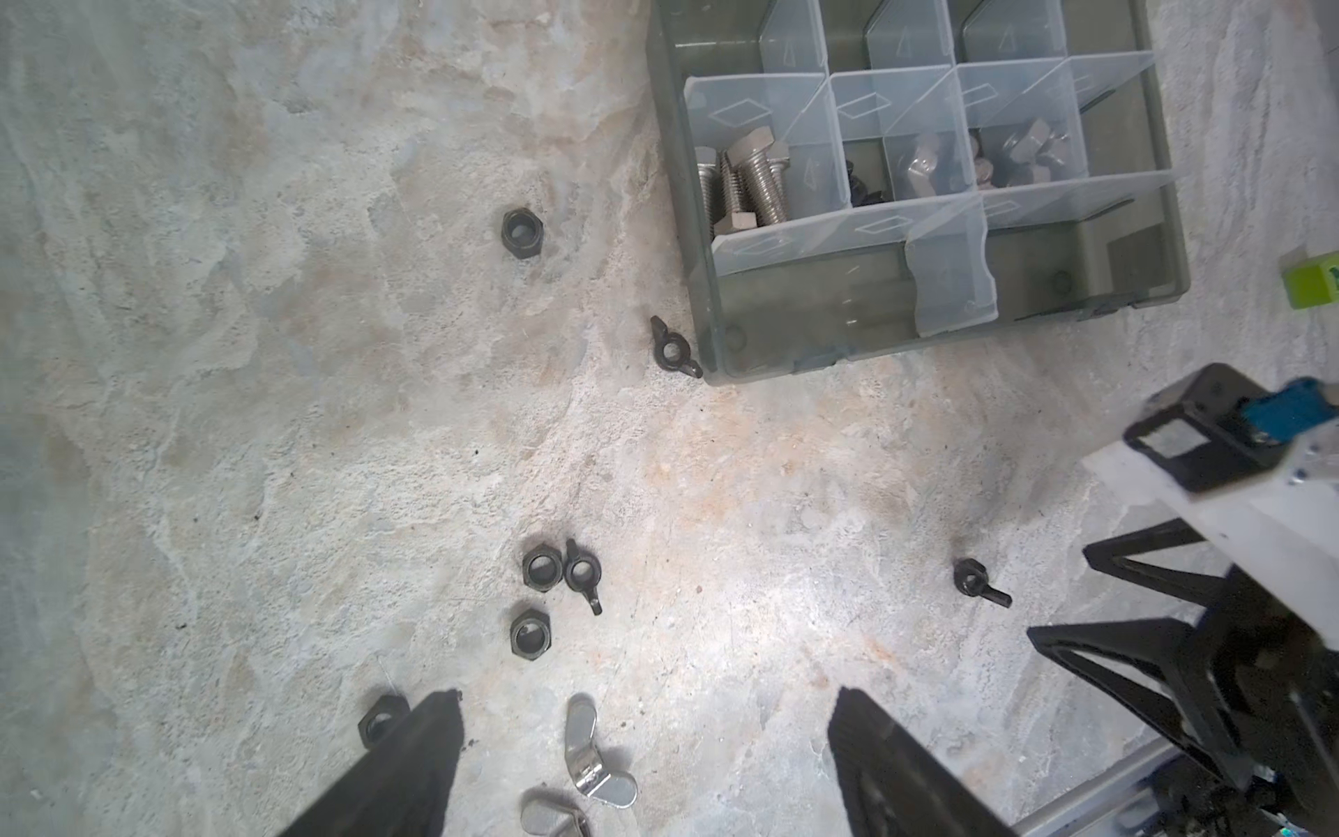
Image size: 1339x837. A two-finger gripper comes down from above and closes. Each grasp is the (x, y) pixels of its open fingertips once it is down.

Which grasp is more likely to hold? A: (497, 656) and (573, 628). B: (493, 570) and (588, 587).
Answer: A

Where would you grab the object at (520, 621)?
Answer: [[491, 625], [570, 636]]

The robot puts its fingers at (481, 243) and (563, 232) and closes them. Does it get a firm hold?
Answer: Yes

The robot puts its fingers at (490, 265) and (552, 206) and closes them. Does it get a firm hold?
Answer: Yes

